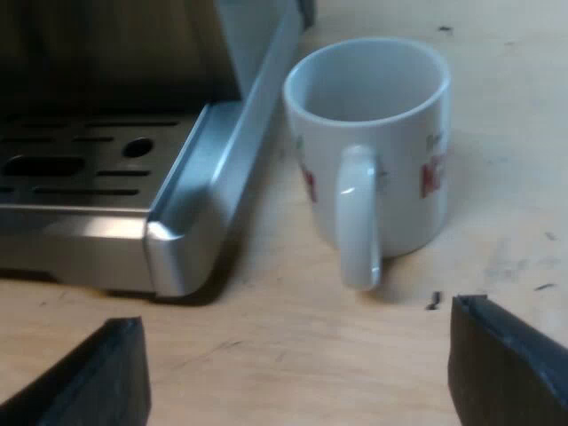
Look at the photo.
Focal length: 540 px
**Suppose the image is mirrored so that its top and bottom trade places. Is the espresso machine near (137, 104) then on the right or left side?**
left

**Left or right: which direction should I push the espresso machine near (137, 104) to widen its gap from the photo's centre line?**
left

